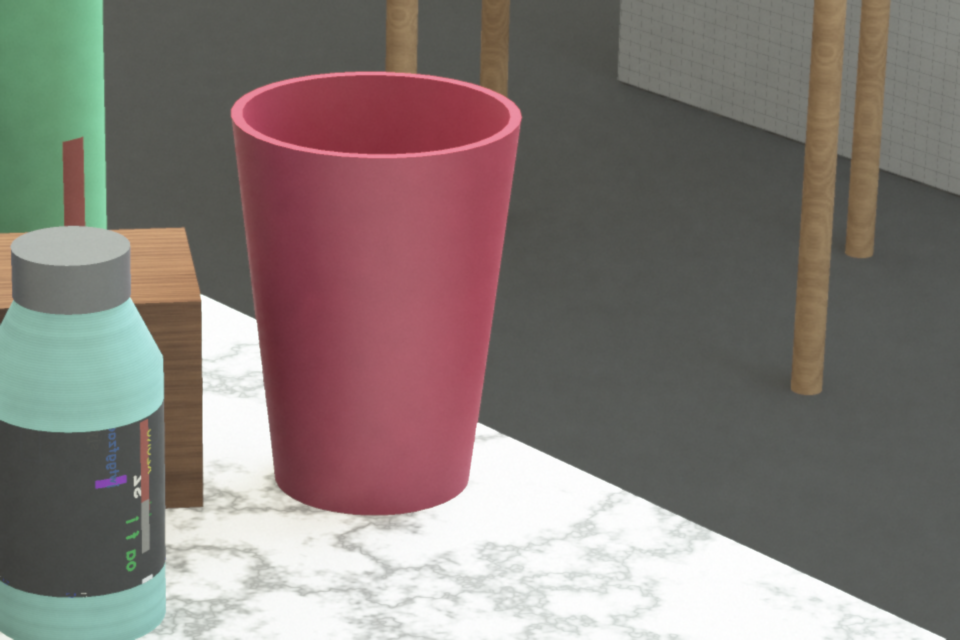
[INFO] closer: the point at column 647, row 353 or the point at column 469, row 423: The point at column 469, row 423
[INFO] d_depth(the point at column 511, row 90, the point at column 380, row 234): 2.93 m
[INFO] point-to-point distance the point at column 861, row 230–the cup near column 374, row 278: 2.43 m
